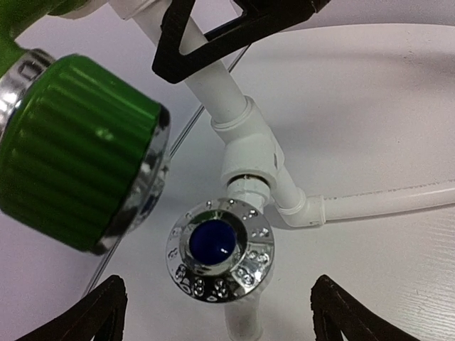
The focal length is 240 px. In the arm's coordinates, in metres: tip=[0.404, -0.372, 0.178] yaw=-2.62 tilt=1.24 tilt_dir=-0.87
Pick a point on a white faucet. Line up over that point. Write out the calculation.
White faucet: pixel (220, 249)
Where the gripper would land: (222, 288)
Error right in the image ≈ 0.016 m
Error up in the image ≈ 0.005 m
Image right, in the arm's axes = (cos(yaw), sin(yaw)) = (cos(-2.62), sin(-2.62)) = (-0.867, -0.498)
Image up, in the arm's axes = (-sin(yaw), cos(yaw)) = (0.498, -0.867)
Move = error right × image right + error up × image up = 0.016 × (-0.867, -0.498) + 0.005 × (0.498, -0.867) = (-0.011, -0.012) m
New position = tip + move = (0.404, -0.372) + (-0.011, -0.012) = (0.393, -0.384) m
Length of the move = √((-0.011)² + (-0.012)²) = 0.016 m
Lined up before moving (within 0.02 m)? 0.016 < 0.02, so yes
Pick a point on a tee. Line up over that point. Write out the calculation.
Tee: pixel (244, 142)
Where the gripper would land: (222, 288)
Error right in the image ≈ 0.014 m
Error up in the image ≈ 0.091 m
Image right, in the arm's axes = (cos(yaw), sin(yaw)) = (cos(-2.62), sin(-2.62)) = (-0.867, -0.498)
Image up, in the arm's axes = (-sin(yaw), cos(yaw)) = (0.498, -0.867)
Move = error right × image right + error up × image up = 0.014 × (-0.867, -0.498) + 0.091 × (0.498, -0.867) = (0.033, -0.086) m
New position = tip + move = (0.404, -0.372) + (0.033, -0.086) = (0.437, -0.458) m
Length of the move = √(0.033² + (-0.086)²) = 0.092 m
Lined up before moving (within 0.02 m)? 0.092 ≥ 0.02, so no
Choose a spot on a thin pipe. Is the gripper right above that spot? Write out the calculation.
Thin pipe: pixel (205, 81)
Where the gripper would land: (222, 288)
Error right in the image ≈ 0.012 m (as if seen from straight overhead; perspective puts the point's pixel left of the landing spot)
Error up in the image ≈ 0.097 m
Image right, in the arm's axes = (cos(yaw), sin(yaw)) = (cos(-2.62), sin(-2.62)) = (-0.867, -0.498)
Image up, in the arm's axes = (-sin(yaw), cos(yaw)) = (0.498, -0.867)
Move = error right × image right + error up × image up = 0.012 × (-0.867, -0.498) + 0.097 × (0.498, -0.867) = (0.038, -0.090) m
New position = tip + move = (0.404, -0.372) + (0.038, -0.090) = (0.442, -0.462) m
Length of the move = √(0.038² + (-0.090)²) = 0.098 m
Lined up (within 0.02 m)? 0.098 ≥ 0.02, so no
